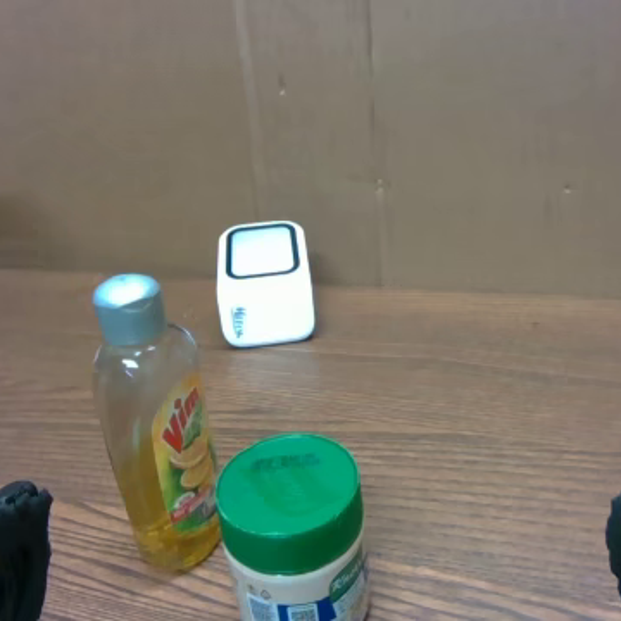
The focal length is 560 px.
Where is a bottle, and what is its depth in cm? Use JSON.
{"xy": [149, 394], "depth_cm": 27.1}
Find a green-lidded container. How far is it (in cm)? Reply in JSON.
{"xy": [290, 482], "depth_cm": 25.1}
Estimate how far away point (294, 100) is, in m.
0.599
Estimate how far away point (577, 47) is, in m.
0.496
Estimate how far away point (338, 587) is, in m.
0.241
